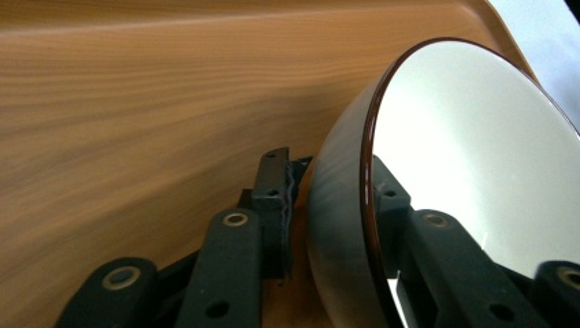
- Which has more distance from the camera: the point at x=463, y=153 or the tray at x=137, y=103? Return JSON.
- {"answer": "point at x=463, y=153"}
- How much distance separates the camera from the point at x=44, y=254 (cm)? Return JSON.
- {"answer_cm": 8.6}
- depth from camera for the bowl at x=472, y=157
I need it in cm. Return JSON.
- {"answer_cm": 16.2}
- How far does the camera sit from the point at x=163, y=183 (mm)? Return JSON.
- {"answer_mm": 106}
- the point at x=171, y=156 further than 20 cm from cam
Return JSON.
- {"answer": false}
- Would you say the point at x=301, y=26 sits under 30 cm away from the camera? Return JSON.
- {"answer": true}
